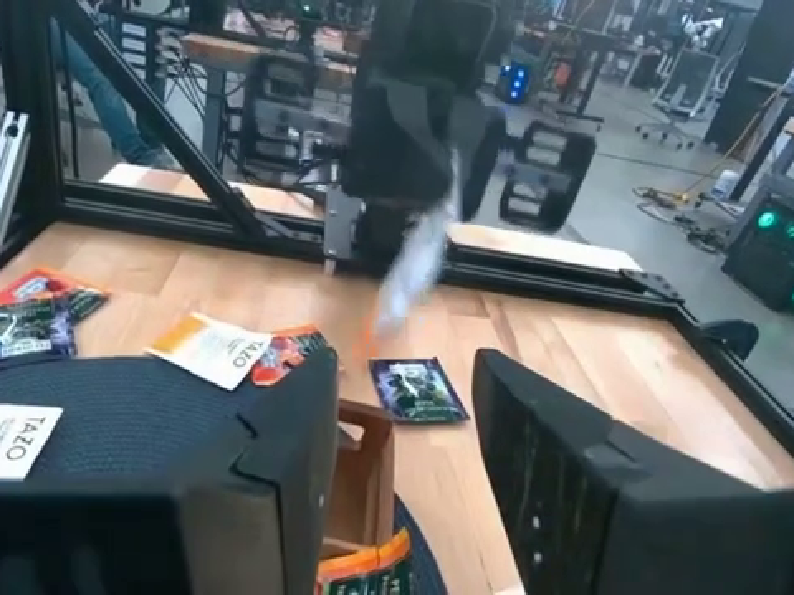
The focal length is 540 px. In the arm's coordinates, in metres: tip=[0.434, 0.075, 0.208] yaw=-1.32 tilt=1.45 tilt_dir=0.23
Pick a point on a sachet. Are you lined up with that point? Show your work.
Sachet: at (412, 263)
Going straight down, the gripper lands: below the picture
Gap right in the picture ≈ 0.015 m
Gap up in the picture ≈ 0.100 m
Picture right, in the arm's axes = (cos(yaw), sin(yaw)) = (cos(-1.32), sin(-1.32)) = (0.248, -0.969)
Picture up, in the arm's axes = (-sin(yaw), cos(yaw)) = (0.969, 0.248)
Move = gap right × picture right + gap up × picture up = 0.015 × (0.248, -0.969) + 0.100 × (0.969, 0.248) = (0.101, 0.010) m
New position = tip + move = (0.434, 0.075) + (0.101, 0.010) = (0.535, 0.085) m
Length of the move = √(0.101² + 0.010²) = 0.101 m
Lined up (within 0.02 m)? 0.101 ≥ 0.02, so no
